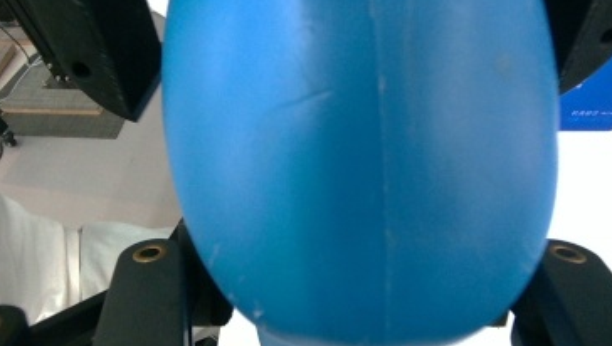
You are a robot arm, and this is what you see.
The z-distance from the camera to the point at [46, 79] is 1.50 metres.
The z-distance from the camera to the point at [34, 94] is 1.44 metres.
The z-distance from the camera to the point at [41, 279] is 0.39 metres.
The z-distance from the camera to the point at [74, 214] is 1.13 metres.
